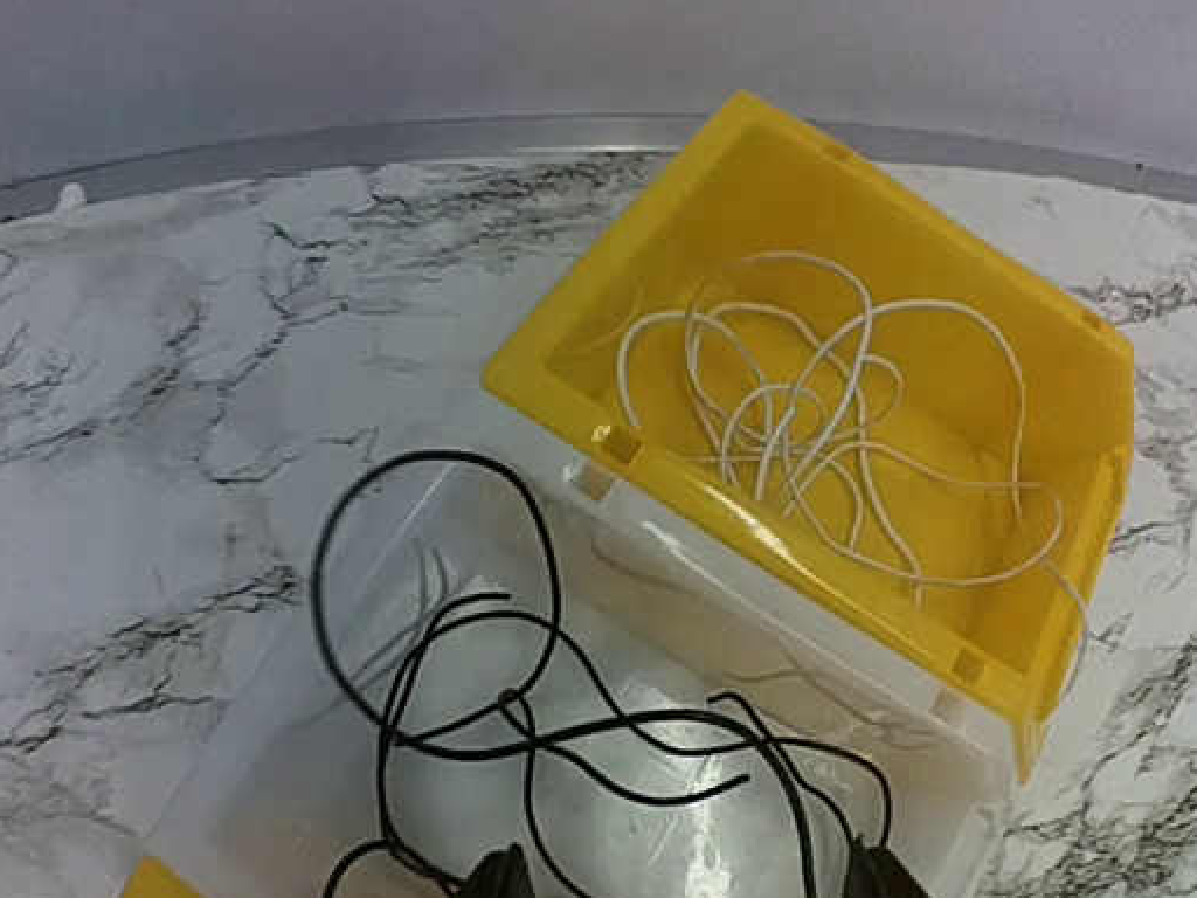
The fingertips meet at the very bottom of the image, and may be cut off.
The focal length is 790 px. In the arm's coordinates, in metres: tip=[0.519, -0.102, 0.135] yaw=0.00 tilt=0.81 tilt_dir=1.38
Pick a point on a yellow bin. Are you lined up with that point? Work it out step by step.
Yellow bin: pixel (763, 183)
Going straight down, the gripper lands at: (605, 821)
Offset right in the picture: about 0.035 m
Offset up in the picture: about 0.170 m
Picture right, in the arm's axes = (cos(yaw), sin(yaw)) = (cos(0.00), sin(0.00)) = (1.000, 0.000)
Picture up, in the arm's axes = (-sin(yaw), cos(yaw)) = (0.000, 1.000)
Move = offset right * picture right + offset up * picture up = 0.035 * (1.000, 0.000) + 0.170 * (0.000, 1.000) = (0.035, 0.170) m
New position = tip + move = (0.519, -0.102) + (0.035, 0.170) = (0.554, 0.068) m
Distance to move = sqrt(0.035^2 + 0.170^2) = 0.174 m
Lined up (within 0.02 m)? 0.174 >= 0.02, so no
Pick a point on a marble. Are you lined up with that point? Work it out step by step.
Marble: pixel (169, 375)
Going straight down, the gripper lands at: (605, 821)
Offset right in the picture: about -0.154 m
Offset up in the picture: about 0.132 m
Picture right, in the arm's axes = (cos(yaw), sin(yaw)) = (cos(0.00), sin(0.00)) = (1.000, 0.000)
Picture up, in the arm's axes = (-sin(yaw), cos(yaw)) = (0.000, 1.000)
Move = offset right * picture right + offset up * picture up = -0.154 * (1.000, 0.000) + 0.132 * (0.000, 1.000) = (-0.154, 0.132) m
New position = tip + move = (0.519, -0.102) + (-0.154, 0.132) = (0.365, 0.030) m
Distance to move = sqrt((-0.154)^2 + 0.132^2) = 0.203 m
Lined up (within 0.02 m)? 0.203 >= 0.02, so no
